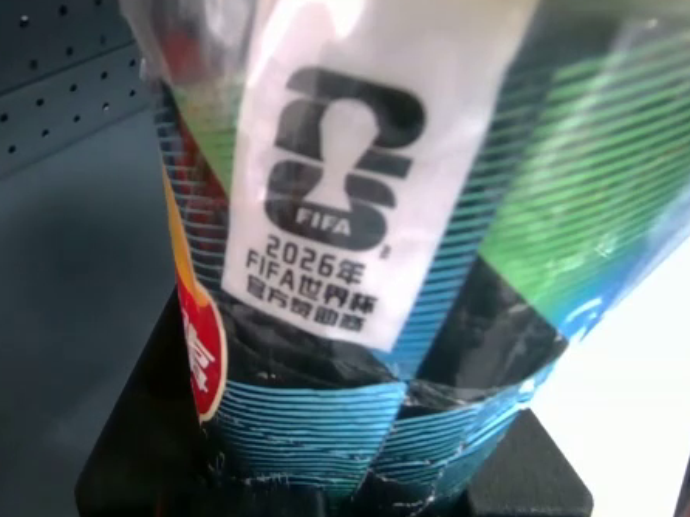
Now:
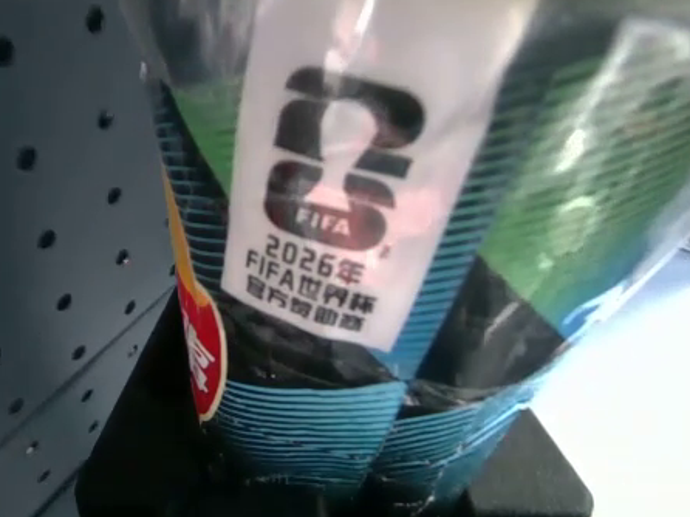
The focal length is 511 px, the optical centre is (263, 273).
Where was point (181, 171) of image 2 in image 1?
on the gripper
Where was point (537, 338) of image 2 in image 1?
on the gripper
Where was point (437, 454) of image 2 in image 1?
on the gripper
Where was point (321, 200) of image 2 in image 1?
moved
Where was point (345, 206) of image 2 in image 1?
moved
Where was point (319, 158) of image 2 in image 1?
moved
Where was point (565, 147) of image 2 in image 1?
moved
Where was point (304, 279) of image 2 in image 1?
moved
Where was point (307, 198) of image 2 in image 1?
moved
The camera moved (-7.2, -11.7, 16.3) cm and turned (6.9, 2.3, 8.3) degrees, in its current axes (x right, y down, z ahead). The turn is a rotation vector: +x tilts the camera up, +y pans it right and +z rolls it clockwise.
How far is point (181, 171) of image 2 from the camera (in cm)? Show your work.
Match in image 1: it moves with the camera, so can't triangulate
Depth ≈ 4.9 cm
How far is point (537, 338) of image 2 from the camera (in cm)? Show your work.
Match in image 1: it moves with the camera, so can't triangulate
Depth ≈ 5.1 cm
